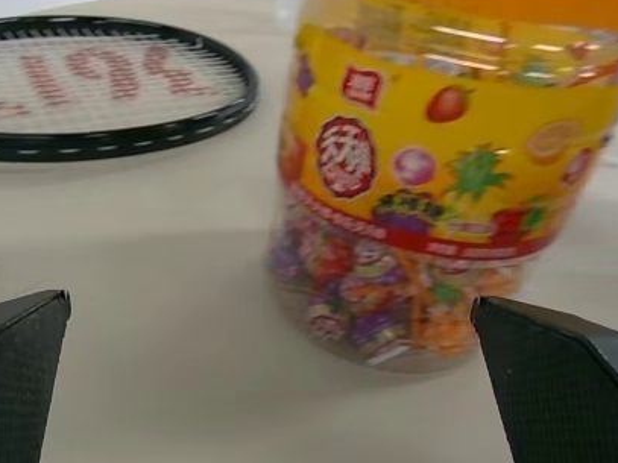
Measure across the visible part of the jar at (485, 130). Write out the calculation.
Physical span ≈ 11.6 cm
Endpoints: (286, 106), (605, 145)
Span in pixels = √((605 − 286)² + (145 − 106)²) = 321 px
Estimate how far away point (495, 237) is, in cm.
22.0
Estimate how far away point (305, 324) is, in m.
0.280
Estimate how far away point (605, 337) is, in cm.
7.6
